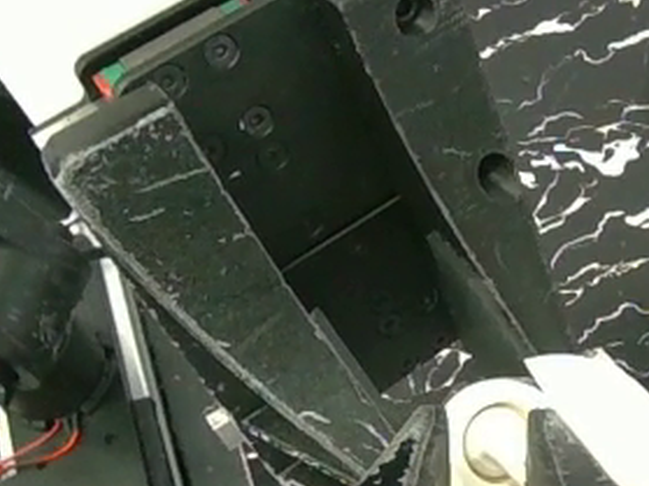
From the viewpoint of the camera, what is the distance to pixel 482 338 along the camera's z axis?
183 millimetres

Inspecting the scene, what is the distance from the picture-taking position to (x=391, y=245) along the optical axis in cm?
19.7

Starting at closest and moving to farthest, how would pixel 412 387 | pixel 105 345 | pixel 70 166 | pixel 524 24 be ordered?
pixel 70 166, pixel 412 387, pixel 105 345, pixel 524 24

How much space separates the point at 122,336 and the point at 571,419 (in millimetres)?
468

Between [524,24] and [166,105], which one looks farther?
[524,24]

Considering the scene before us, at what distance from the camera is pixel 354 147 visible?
18.3 cm

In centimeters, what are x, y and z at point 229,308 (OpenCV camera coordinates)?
(-1.5, 1.1, 15.8)

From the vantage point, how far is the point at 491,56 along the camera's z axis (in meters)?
0.66

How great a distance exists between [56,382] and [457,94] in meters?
0.42

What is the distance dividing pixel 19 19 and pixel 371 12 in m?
0.06

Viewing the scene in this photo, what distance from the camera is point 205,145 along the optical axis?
0.551 feet

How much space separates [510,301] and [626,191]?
45.2cm

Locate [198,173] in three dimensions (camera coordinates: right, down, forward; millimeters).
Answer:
(-19, -11, 153)

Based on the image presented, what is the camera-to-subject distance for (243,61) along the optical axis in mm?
164

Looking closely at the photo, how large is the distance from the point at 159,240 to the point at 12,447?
45.1cm

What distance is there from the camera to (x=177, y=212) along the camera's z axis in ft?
0.50

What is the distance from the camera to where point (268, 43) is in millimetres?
164

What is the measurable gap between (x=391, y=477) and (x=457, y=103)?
0.08 meters

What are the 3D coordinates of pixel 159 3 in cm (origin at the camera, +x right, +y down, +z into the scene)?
(-2.8, -4.1, 16.8)

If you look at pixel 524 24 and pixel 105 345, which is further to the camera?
pixel 524 24

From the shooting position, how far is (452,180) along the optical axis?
16.5cm

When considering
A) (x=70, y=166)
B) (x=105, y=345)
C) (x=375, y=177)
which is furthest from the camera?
(x=105, y=345)

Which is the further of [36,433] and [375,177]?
[36,433]
